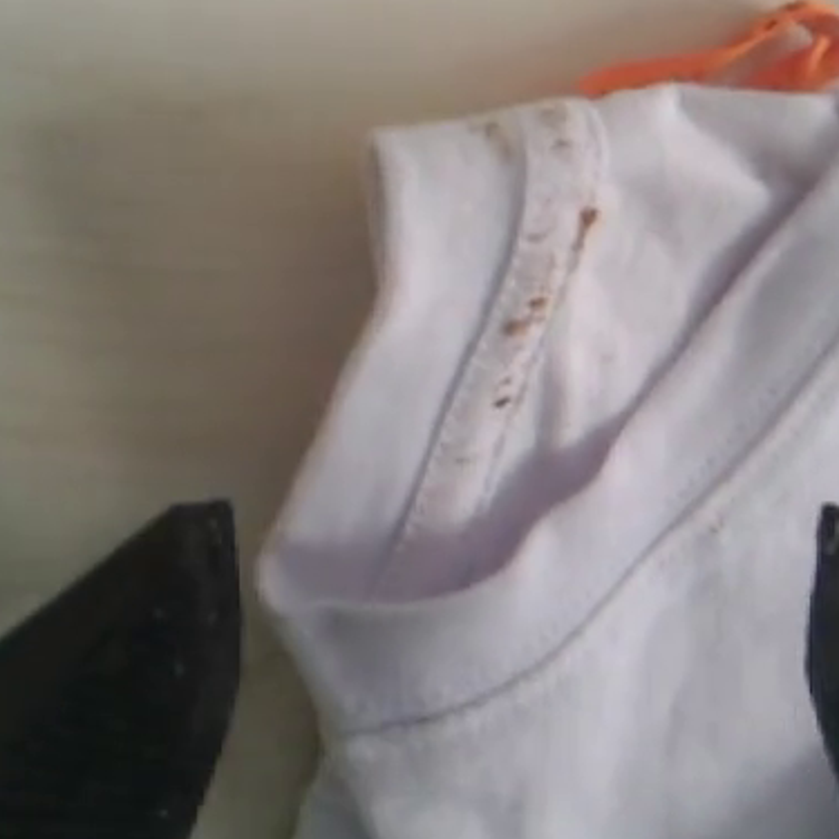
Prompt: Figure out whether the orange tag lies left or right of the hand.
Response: right

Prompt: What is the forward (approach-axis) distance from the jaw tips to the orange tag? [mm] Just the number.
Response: 58

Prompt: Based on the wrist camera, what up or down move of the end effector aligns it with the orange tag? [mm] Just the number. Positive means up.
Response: 47

